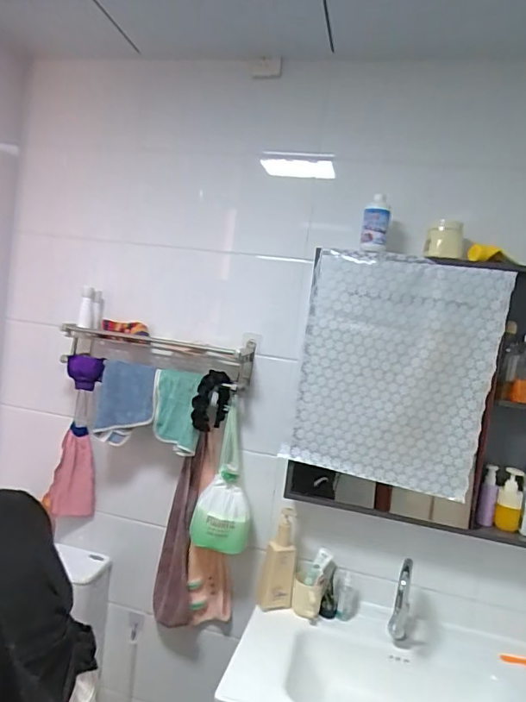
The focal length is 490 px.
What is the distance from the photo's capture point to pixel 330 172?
7.786 ft

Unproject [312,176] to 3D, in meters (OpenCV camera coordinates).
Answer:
(0.248, -0.873, 2.434)

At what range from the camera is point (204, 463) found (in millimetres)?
1414

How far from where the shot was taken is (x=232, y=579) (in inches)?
57.21

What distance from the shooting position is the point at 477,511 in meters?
1.267

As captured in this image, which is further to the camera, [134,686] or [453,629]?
[134,686]

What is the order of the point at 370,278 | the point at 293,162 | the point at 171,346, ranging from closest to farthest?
the point at 370,278, the point at 171,346, the point at 293,162

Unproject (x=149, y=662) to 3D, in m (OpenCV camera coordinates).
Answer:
(-0.359, 0.988, 1.542)

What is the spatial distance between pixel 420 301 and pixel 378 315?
4.21 inches

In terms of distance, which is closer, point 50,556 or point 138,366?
point 50,556

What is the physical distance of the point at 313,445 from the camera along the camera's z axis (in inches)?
51.12

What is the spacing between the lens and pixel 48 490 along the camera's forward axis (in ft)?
5.071

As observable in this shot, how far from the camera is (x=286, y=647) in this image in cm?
130.1

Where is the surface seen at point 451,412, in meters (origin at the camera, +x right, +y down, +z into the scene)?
(0.467, 0.153, 1.207)

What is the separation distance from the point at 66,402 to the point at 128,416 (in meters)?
0.301

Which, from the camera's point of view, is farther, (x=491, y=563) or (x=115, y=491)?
(x=115, y=491)

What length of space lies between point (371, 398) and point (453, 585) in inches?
22.05

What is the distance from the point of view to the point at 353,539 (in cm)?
135.9

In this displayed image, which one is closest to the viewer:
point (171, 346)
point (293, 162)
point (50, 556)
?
point (50, 556)

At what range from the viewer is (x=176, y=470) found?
1.452 metres

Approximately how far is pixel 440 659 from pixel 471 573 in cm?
22.6

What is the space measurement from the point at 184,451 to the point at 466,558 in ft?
2.616

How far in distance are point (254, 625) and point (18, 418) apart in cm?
99.1
